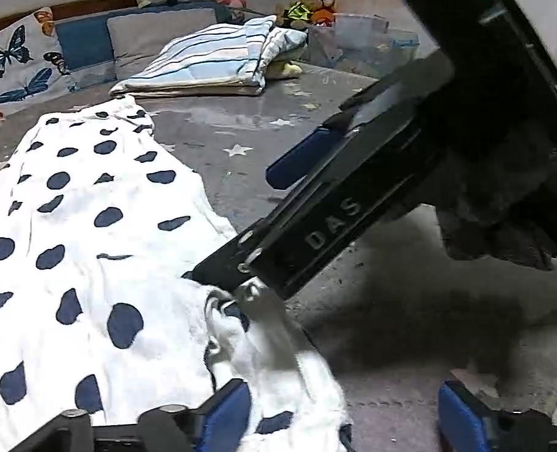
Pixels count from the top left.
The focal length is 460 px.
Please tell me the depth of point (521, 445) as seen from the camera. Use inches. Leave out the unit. 2.7
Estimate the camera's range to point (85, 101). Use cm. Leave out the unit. 56.2
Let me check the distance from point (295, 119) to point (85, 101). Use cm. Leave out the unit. 30.5
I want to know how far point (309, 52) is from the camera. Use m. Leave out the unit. 1.960
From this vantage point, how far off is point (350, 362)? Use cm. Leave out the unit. 18.3
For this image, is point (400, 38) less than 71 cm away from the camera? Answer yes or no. no
